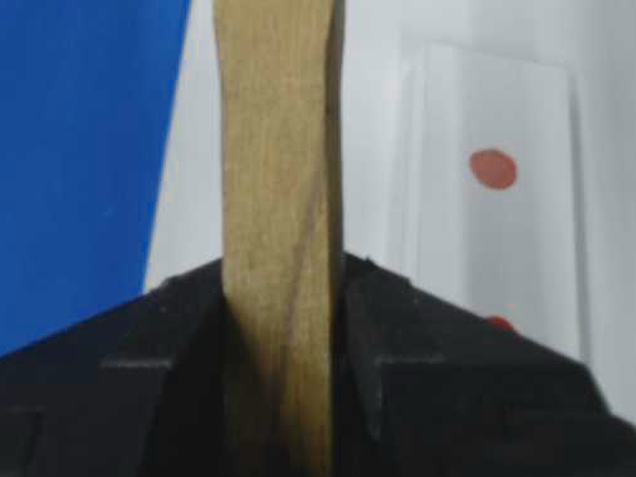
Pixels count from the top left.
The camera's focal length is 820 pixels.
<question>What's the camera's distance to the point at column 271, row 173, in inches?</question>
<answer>It's roughly 4.8 inches from the lens.</answer>
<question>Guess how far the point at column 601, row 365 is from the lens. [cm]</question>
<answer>Roughly 28.5 centimeters.</answer>
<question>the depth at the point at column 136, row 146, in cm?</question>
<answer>I'd estimate 28.6 centimeters.</answer>
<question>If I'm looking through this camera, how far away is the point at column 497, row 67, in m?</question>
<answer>It's about 0.302 meters away.</answer>
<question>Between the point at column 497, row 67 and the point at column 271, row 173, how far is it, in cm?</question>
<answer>I'd say 20.0 centimeters.</answer>
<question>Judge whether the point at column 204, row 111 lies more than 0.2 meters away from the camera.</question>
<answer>yes</answer>
